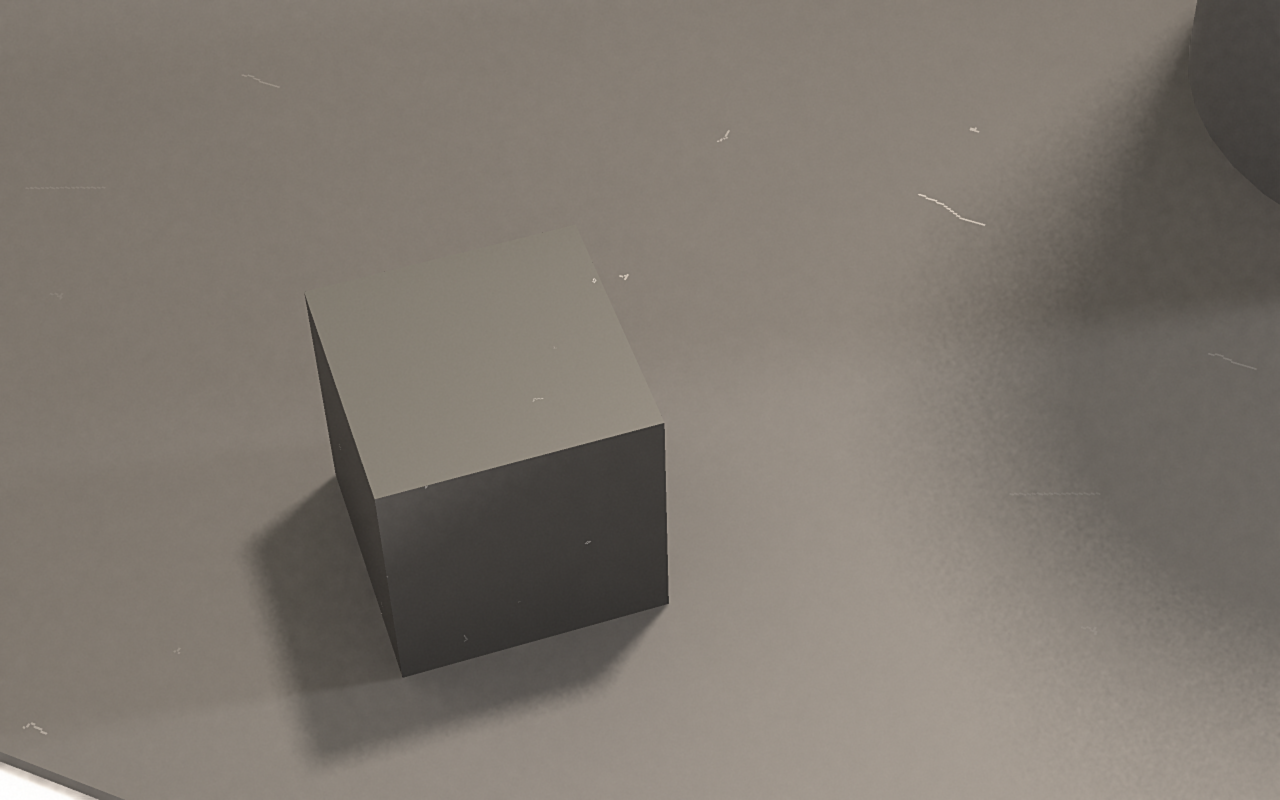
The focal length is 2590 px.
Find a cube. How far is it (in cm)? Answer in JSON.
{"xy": [493, 448], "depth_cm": 33.5}
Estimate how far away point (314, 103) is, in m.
0.438
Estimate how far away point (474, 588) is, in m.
0.349
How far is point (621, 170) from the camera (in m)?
0.425
